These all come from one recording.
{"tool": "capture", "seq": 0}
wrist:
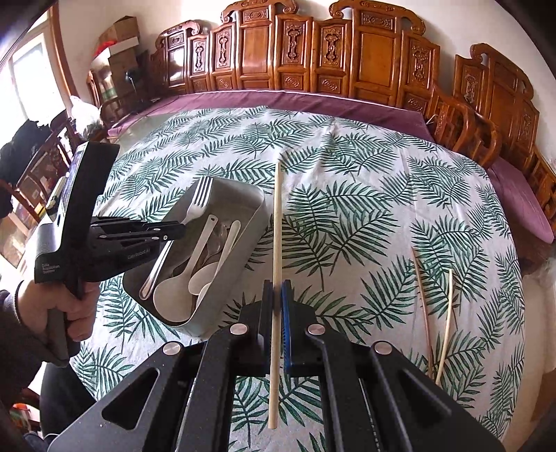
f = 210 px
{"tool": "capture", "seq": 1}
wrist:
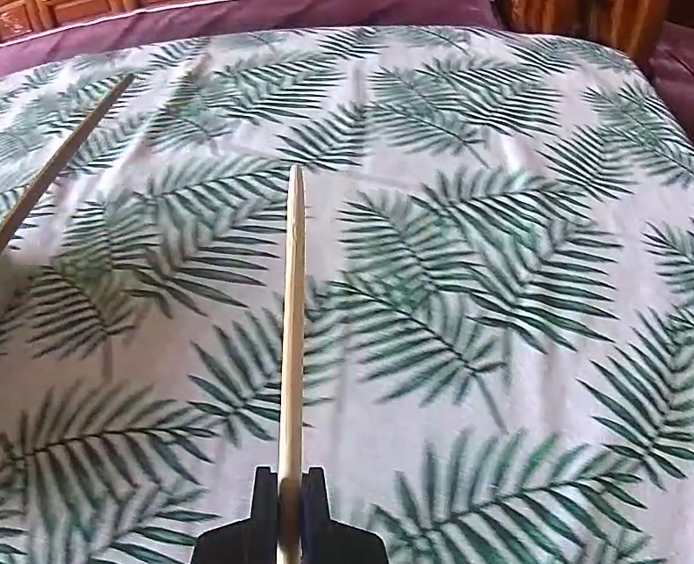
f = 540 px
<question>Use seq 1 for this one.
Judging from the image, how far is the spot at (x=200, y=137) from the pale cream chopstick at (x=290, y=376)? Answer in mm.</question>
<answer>347 millimetres</answer>
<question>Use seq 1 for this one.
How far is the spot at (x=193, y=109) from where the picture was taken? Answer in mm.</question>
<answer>473 millimetres</answer>
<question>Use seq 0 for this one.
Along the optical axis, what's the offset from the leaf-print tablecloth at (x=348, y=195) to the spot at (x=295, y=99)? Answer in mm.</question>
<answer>573 millimetres</answer>
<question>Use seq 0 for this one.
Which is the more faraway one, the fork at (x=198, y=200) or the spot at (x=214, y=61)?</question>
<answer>the spot at (x=214, y=61)</answer>
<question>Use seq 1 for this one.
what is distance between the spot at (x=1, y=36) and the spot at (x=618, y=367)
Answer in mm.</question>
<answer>1660 millimetres</answer>
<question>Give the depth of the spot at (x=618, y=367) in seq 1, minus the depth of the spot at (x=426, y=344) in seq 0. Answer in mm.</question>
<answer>71 millimetres</answer>
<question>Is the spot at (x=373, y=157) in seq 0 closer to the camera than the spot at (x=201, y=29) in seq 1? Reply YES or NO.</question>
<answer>YES</answer>
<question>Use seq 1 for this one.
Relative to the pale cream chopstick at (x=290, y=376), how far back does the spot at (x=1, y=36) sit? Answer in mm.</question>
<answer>1076 millimetres</answer>
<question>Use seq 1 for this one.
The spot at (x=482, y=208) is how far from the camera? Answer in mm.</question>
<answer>350 millimetres</answer>
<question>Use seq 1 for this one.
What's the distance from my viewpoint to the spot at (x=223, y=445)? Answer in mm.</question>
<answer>241 millimetres</answer>
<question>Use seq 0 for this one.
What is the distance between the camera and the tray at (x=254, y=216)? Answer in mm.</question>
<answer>256 millimetres</answer>
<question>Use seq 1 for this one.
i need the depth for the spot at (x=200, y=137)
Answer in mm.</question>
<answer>435 millimetres</answer>
